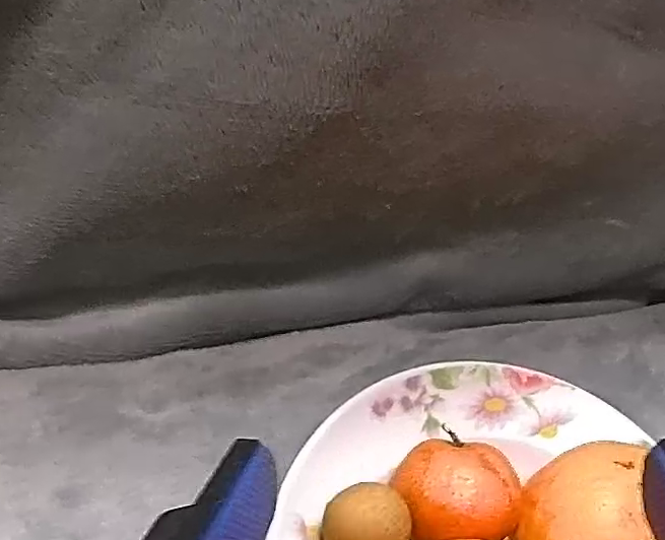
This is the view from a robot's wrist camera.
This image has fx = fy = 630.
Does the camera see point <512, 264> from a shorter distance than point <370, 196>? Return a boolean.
False
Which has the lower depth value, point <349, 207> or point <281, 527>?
Point <281, 527>
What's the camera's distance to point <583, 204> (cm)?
25.3 centimeters
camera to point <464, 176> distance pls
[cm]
21.3 centimeters
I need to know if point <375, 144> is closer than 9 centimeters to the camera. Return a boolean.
False
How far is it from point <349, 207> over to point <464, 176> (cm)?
4.2 centimeters
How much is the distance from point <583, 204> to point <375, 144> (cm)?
11.8 centimeters
